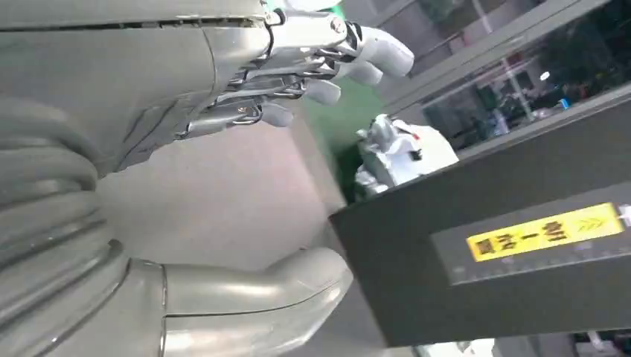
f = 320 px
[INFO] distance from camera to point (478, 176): 0.275 m
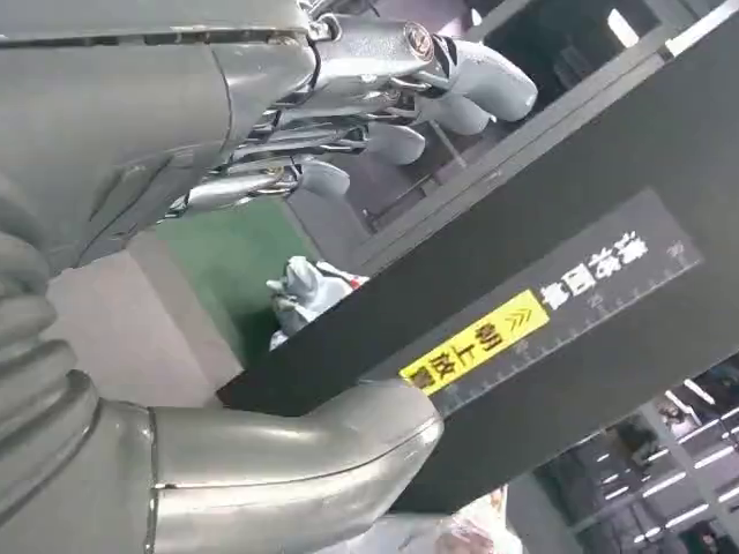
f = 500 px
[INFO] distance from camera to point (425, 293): 0.330 m
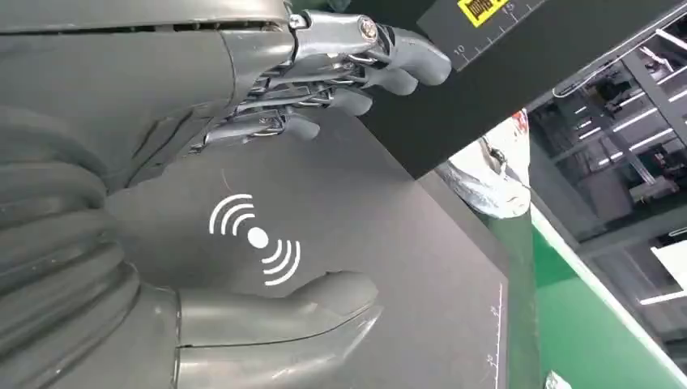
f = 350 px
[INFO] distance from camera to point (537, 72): 0.270 m
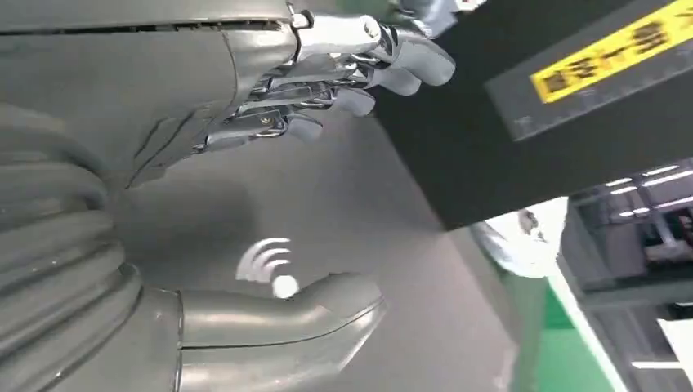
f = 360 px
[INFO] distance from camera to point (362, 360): 0.229 m
